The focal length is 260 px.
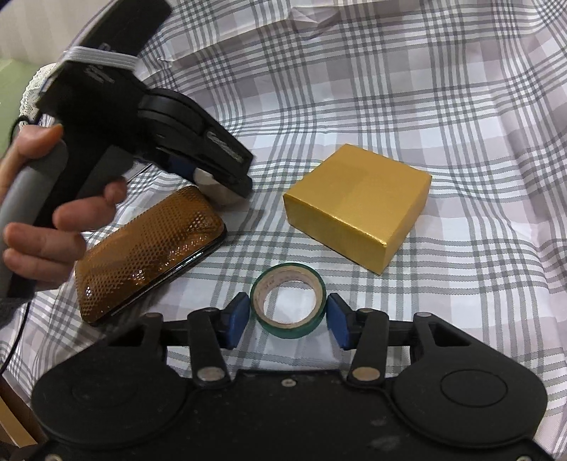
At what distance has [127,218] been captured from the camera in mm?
237

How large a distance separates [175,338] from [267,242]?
0.398ft

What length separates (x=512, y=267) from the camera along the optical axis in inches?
5.67

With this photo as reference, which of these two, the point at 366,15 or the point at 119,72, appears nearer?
the point at 119,72

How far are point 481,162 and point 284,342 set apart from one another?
0.243m

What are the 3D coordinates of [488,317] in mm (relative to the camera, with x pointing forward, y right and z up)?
(133, 130, -55)

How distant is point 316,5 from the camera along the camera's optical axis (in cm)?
20.5

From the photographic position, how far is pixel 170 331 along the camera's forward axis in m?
0.086

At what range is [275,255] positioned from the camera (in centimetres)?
19.3

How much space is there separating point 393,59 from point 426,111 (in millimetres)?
67

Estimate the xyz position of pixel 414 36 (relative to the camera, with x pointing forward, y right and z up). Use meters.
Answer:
(0.199, 0.129, 0.207)

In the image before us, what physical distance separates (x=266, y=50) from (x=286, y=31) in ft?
0.112

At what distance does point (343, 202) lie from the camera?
17.4cm

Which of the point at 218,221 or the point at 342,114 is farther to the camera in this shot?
the point at 342,114

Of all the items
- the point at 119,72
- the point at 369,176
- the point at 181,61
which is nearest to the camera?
the point at 119,72

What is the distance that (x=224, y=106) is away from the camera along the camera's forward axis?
1.067ft

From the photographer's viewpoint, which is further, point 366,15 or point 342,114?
point 342,114

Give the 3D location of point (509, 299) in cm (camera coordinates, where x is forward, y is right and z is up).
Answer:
(13.2, 14.9, -4.5)

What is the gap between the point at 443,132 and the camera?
0.235 meters

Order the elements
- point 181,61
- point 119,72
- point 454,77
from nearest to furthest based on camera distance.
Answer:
point 119,72 < point 454,77 < point 181,61

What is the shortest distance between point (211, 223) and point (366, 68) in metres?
0.231

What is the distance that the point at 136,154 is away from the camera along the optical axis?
0.412 feet

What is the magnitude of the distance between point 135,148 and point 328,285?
5.63 inches
